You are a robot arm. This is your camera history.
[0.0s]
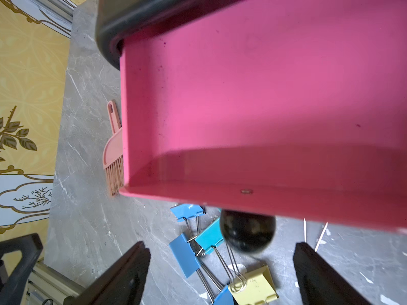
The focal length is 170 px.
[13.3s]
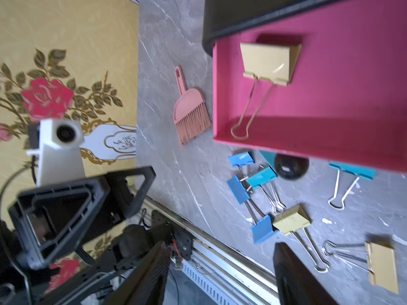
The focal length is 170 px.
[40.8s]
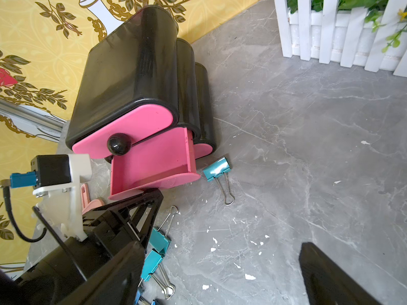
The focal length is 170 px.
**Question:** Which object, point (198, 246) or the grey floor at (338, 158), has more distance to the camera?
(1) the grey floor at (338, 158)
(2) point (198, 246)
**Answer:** (2) point (198, 246)

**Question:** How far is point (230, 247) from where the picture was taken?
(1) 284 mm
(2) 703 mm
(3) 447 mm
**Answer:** (1) 284 mm

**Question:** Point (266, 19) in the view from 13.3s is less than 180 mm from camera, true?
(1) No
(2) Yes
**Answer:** (2) Yes

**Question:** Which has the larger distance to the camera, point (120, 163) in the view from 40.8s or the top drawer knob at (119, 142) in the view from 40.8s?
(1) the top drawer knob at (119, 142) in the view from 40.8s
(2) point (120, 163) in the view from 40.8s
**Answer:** (2) point (120, 163) in the view from 40.8s

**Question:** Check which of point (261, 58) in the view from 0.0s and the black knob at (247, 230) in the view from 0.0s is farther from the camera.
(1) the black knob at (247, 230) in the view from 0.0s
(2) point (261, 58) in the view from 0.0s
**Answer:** (2) point (261, 58) in the view from 0.0s

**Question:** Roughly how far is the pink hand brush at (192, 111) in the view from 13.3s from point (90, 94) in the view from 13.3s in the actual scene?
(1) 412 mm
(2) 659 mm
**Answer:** (1) 412 mm

